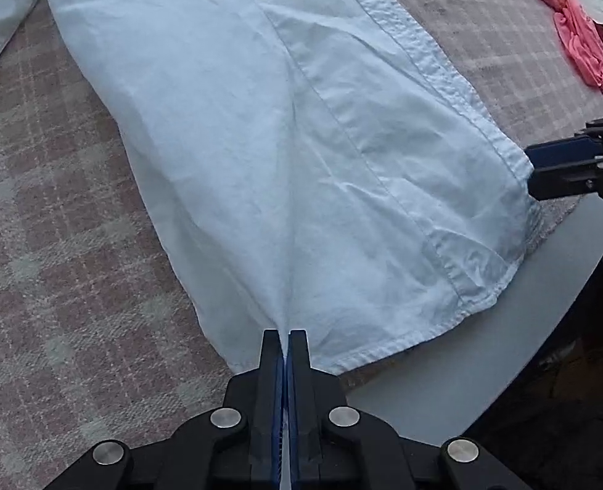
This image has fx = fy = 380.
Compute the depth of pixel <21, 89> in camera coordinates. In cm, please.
14.1cm.
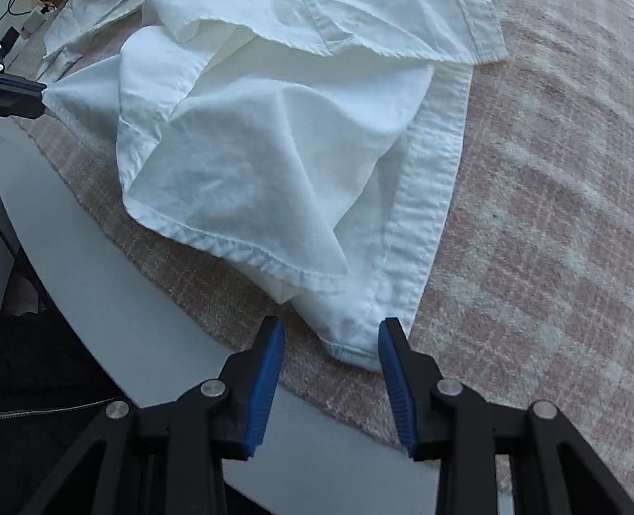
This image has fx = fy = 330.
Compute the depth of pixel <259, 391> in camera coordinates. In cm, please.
8.4cm.
